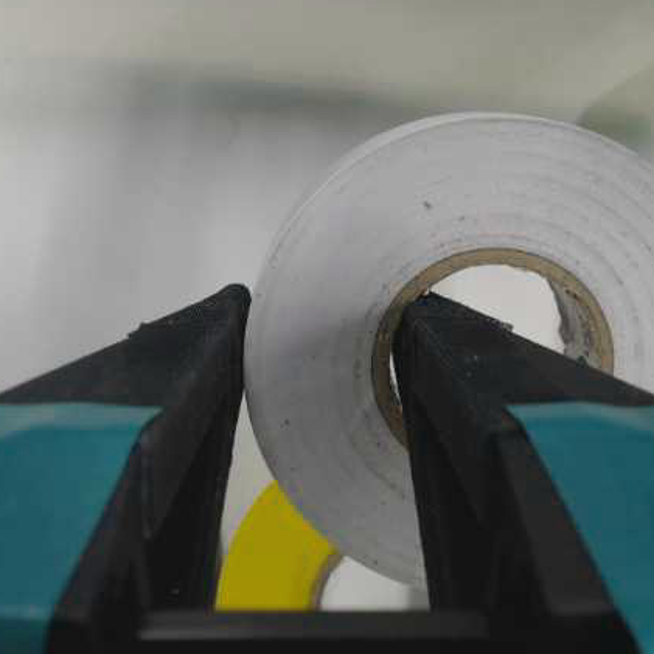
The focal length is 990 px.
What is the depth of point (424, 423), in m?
0.12
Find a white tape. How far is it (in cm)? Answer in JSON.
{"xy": [446, 187], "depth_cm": 12.8}
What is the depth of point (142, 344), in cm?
12.8
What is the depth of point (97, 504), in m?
0.08
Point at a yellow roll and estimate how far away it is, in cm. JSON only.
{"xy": [280, 561], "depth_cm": 19.5}
